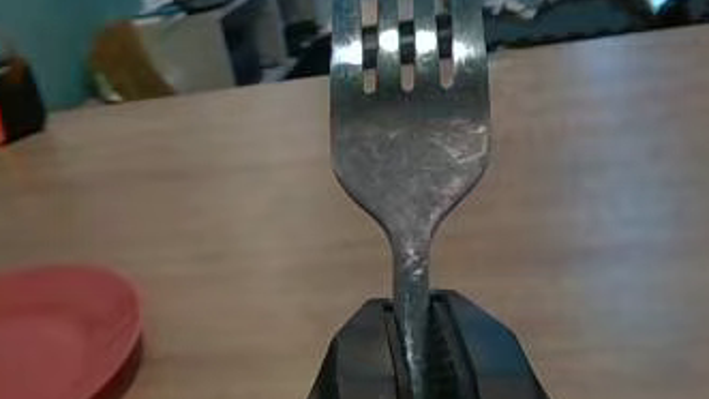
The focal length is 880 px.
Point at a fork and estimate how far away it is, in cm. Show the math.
Location: (408, 114)
Endpoints: (333, 126), (489, 126)
Span in the image = 489 - 333 = 156 px
Physical span ≈ 2.2 cm
Depth = focal length * physical span / span in the image = 880 * 2.2 / 156 = 12.4 cm
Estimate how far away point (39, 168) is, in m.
0.838
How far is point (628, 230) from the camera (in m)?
0.480
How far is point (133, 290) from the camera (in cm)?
50.3
